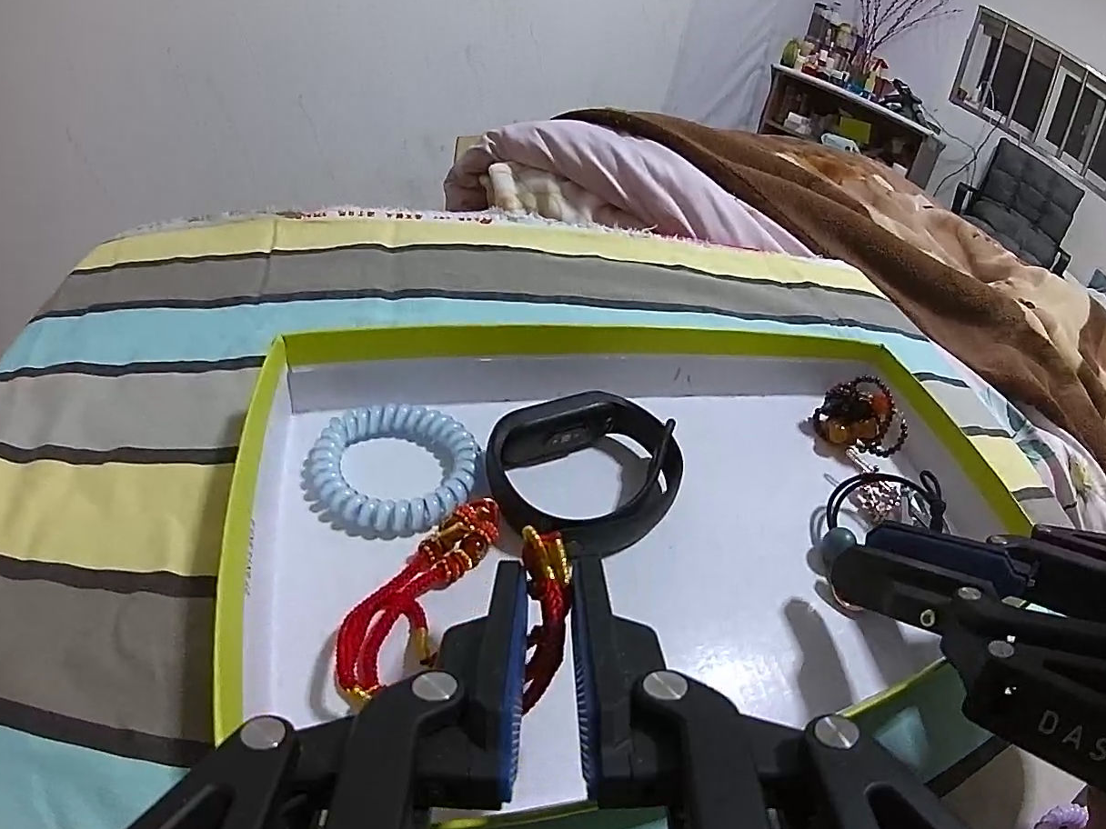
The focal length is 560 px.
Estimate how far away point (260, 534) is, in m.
0.135
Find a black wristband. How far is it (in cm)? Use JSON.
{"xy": [556, 428], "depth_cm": 18.5}
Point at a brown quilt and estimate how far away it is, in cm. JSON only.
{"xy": [1020, 326], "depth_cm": 53.7}
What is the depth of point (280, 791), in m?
0.051
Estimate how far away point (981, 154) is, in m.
1.630
